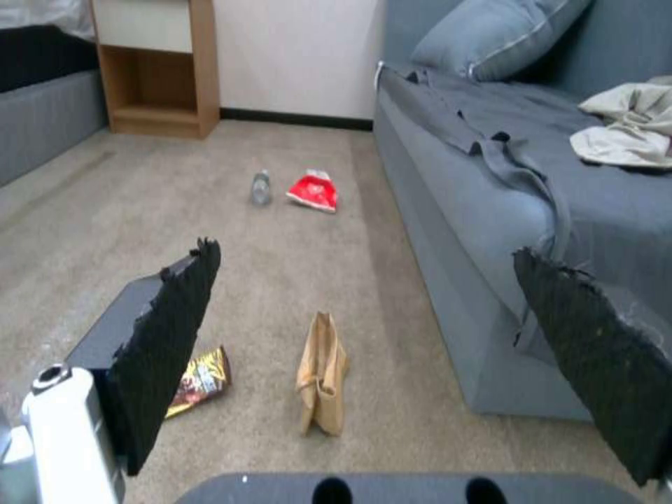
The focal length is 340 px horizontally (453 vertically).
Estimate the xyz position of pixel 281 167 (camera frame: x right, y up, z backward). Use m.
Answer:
(-0.225, 0.267, -1.376)

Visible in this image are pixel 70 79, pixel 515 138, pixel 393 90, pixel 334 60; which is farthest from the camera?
pixel 334 60

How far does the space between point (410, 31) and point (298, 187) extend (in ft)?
2.941

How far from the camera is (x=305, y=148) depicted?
1.584 m

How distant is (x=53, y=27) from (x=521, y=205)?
64.33 inches

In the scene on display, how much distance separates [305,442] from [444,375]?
0.922ft

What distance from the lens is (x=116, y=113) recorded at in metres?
1.498

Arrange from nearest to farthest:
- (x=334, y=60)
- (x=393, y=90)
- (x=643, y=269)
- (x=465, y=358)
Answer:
(x=643, y=269) → (x=465, y=358) → (x=393, y=90) → (x=334, y=60)

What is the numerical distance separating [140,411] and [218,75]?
6.297 ft

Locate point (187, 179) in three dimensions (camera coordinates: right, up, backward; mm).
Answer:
(-528, 204, -1206)

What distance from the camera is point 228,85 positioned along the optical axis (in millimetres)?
1780

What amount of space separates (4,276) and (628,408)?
1032mm

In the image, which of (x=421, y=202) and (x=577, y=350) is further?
(x=421, y=202)

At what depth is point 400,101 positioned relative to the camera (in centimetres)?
107.9

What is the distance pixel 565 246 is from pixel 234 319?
0.579m

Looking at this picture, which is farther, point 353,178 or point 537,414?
point 353,178

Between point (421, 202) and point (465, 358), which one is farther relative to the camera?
point (421, 202)

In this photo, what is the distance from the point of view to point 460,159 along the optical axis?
0.603 meters

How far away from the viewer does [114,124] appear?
59.40 inches

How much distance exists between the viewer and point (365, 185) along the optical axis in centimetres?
131.8

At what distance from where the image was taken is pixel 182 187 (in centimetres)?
116.3

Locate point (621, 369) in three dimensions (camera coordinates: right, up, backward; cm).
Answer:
(6.9, -2.1, -8.3)

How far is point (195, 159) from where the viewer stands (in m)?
1.363
